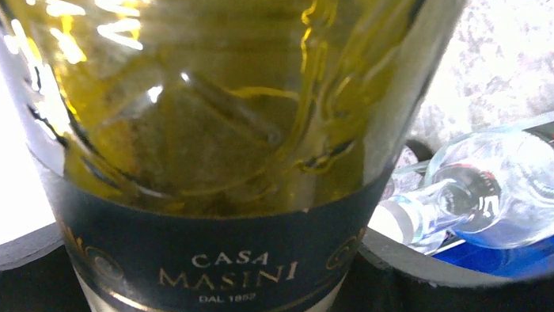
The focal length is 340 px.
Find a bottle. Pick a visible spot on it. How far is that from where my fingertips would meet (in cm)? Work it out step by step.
Where the fingertips would meet: pixel (220, 198), depth ≈ 14.9 cm
Bottle: pixel (495, 193), depth ≈ 23.4 cm
Forward = object depth - fingertip depth = 23.4 - 14.9 = 8.5 cm
Right of the fingertips ≈ 18.7 cm
Down from the fingertips ≈ 0.7 cm
Total distance = sqrt(forward^2 + right^2 + down^2) = sqrt(8.5^2 + 18.7^2 + 0.7^2) = 20.6 cm
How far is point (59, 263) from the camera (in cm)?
8.6
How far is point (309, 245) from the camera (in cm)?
6.3
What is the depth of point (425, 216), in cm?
22.0
